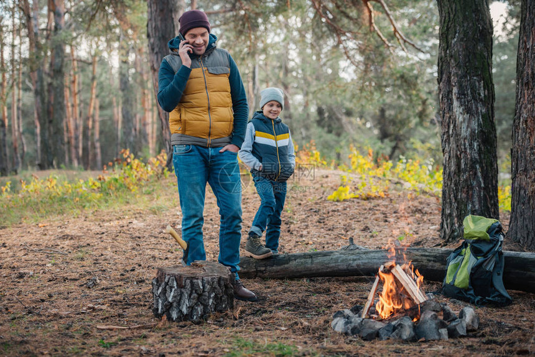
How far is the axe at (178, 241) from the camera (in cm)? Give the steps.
Edges: (167, 225), (186, 265)
True size ~ 36.5 cm
Size in the image = sqrt((186 - 167)**2 + (265 - 225)**2) = 44 px
Focal length ~ 420 px
Depth = focal length * true size / size in the image = 420 * 36.5 / 44 = 348.4 cm
